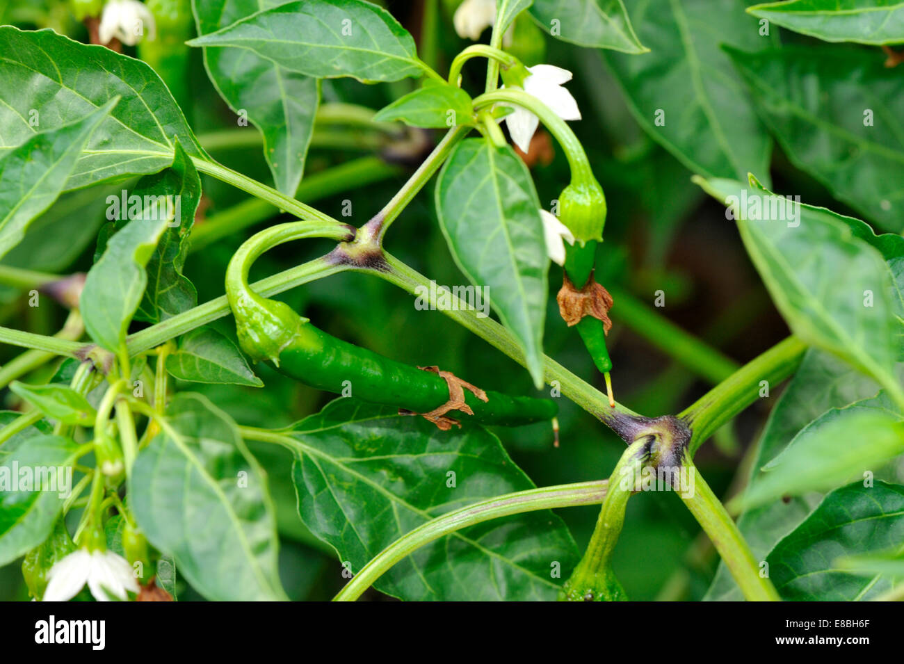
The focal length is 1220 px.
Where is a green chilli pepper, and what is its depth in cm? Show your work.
Location: (343, 355)
Edges: (226, 282), (551, 417)
Span in the image = sqrt((551 - 226)^2 + (417 - 282)^2) = 352 px
True span ≈ 7.4 cm
Distance = focal length * true span / span in the image = 1220 * 7.4 / 352 = 25.6 cm
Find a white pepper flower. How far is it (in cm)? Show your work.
Location: (91, 573)
Edges: (47, 579), (132, 573)
Span in the image = sqrt((132 - 47)^2 + (579 - 573)^2) = 85 px
True span ≈ 1.6 cm
Distance = focal length * true span / span in the image = 1220 * 1.6 / 85 = 23.0 cm
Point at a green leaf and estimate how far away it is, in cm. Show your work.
Location: (418, 488)
Edges: (288, 434), (564, 577)
Span in the image = sqrt((564 - 288)^2 + (577 - 434)^2) = 311 px
True span ≈ 7.0 cm
Distance = focal length * true span / span in the image = 1220 * 7.0 / 311 = 27.5 cm
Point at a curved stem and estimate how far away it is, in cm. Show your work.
Location: (466, 521)
Edges: (333, 599), (604, 480)
Span in the image = sqrt((604 - 333)^2 + (599 - 480)^2) = 296 px
True span ≈ 6.2 cm
Distance = focal length * true span / span in the image = 1220 * 6.2 / 296 = 25.6 cm
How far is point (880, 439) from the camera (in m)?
0.21
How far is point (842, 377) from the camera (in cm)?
29.3
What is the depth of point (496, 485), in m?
0.27
